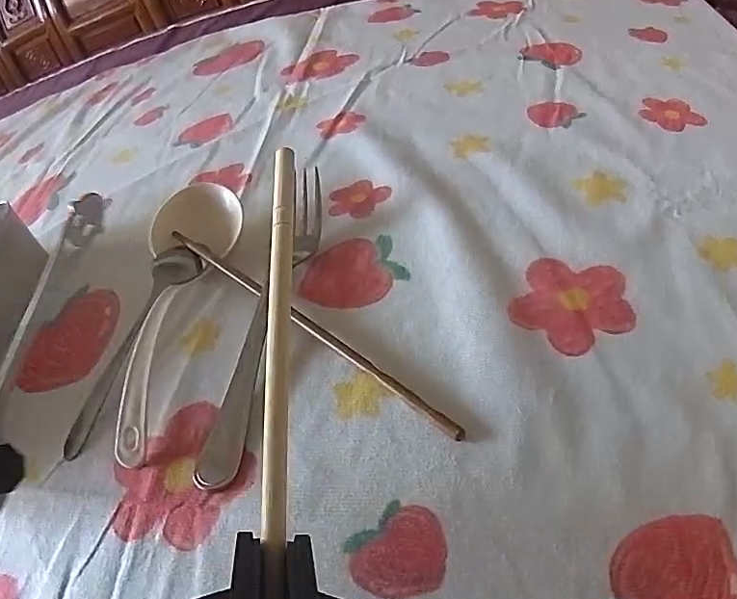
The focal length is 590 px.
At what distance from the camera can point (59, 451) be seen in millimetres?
252

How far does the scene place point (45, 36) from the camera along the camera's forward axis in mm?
1291

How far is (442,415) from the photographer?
0.218 m

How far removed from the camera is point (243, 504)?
211 mm

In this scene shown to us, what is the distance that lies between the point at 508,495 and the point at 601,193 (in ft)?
0.570

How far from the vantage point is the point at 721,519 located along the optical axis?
166 millimetres

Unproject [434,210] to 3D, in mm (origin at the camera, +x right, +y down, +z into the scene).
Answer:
(35, -47, 308)

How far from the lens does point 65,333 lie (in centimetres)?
31.4

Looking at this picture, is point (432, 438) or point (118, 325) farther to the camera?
point (118, 325)

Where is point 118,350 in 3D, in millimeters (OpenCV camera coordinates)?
(-130, 24, 292)

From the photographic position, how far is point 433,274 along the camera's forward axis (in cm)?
27.4

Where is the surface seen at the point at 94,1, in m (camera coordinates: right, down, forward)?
(-0.626, -0.773, 1.229)

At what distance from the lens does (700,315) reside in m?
0.225

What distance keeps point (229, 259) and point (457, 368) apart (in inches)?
5.79

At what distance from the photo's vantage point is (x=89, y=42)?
129.2cm

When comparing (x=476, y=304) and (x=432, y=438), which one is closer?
(x=432, y=438)

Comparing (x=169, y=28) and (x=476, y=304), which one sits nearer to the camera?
(x=476, y=304)

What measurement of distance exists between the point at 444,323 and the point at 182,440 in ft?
0.402

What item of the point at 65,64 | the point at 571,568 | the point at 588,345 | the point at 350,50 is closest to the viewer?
the point at 571,568

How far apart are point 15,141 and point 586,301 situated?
26.49 inches

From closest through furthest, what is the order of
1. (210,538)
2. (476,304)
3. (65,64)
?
(210,538)
(476,304)
(65,64)

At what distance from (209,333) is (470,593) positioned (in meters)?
0.175

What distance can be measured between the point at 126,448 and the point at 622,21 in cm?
50.2
